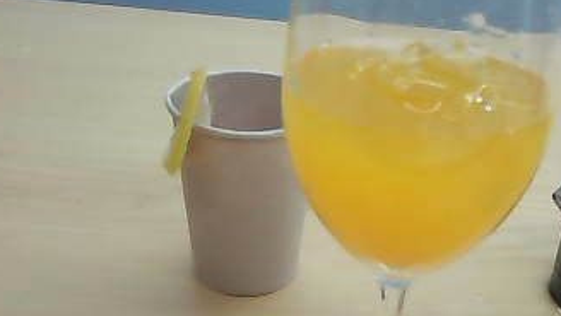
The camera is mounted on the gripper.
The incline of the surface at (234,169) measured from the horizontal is 84 degrees.
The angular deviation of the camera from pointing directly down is 64 degrees.
